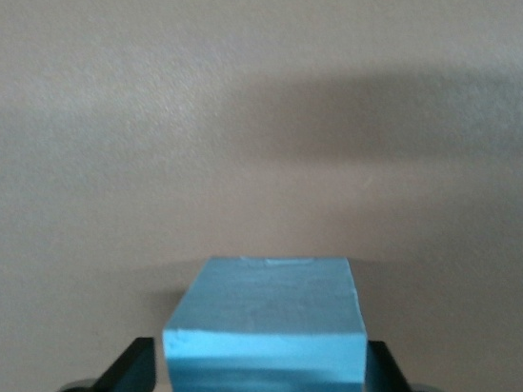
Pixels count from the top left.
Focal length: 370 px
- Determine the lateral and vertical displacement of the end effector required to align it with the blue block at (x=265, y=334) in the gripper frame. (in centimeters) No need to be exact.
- Adjust 1 centimeter to the right and 4 centimeters up.
